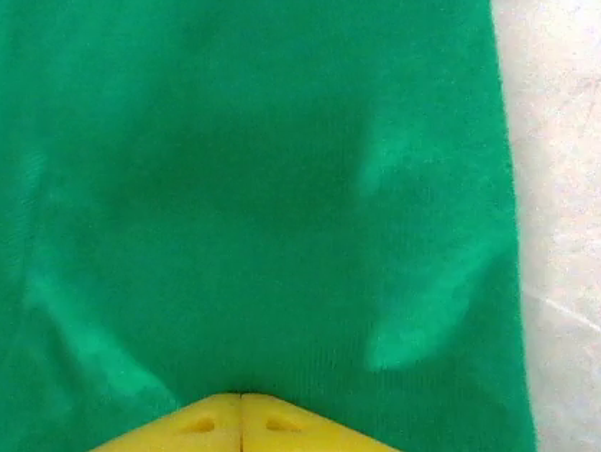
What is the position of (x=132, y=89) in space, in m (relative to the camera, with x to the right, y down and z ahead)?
(-0.031, -0.025, 0.100)

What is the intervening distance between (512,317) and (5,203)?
0.315 ft

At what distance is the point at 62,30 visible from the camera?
10.3 cm

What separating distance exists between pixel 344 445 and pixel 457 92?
0.059m

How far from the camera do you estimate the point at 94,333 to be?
0.104 meters

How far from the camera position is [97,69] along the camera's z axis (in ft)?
0.334

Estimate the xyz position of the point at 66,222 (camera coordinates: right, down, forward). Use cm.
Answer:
(-4.5, -0.1, 10.5)

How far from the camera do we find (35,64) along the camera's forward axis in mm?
104

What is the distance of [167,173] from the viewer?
3.94 inches

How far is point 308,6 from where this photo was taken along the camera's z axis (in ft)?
0.316

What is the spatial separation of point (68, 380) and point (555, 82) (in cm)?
10.1

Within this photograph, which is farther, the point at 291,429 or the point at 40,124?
the point at 40,124

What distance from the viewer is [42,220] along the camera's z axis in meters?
0.106

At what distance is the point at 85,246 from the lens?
0.104 metres

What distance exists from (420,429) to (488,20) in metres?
0.068

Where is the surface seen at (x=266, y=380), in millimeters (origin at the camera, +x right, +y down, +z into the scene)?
(-6, 27, 99)

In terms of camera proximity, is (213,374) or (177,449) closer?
(177,449)

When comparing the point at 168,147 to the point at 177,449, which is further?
the point at 168,147

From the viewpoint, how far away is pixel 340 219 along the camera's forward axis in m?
0.098

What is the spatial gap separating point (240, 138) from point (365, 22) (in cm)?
2.9

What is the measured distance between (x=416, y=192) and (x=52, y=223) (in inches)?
2.67
